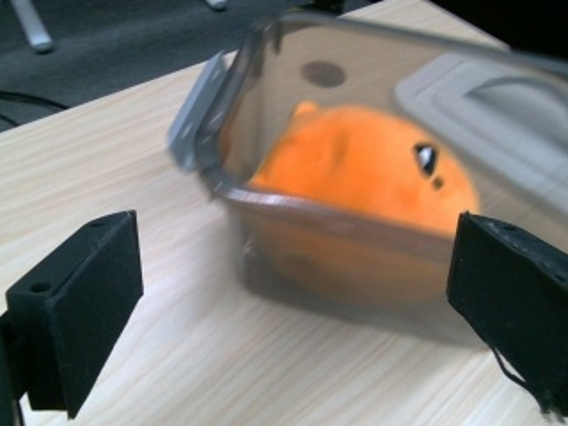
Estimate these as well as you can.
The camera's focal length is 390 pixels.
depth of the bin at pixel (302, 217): 179 millimeters
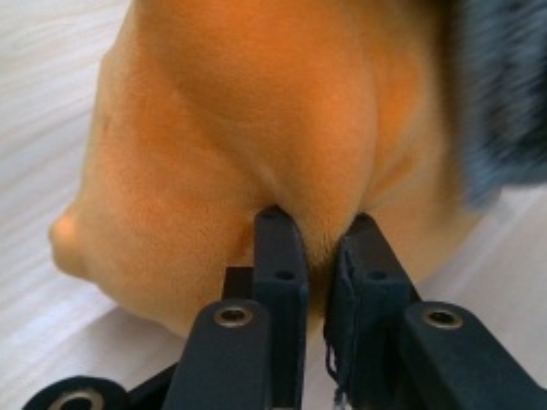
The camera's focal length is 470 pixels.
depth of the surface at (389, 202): 103 millimeters
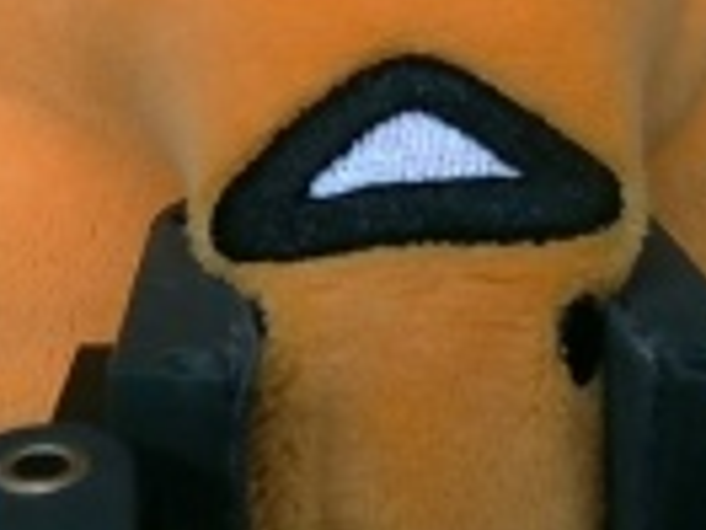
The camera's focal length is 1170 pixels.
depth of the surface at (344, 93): 82 millimeters
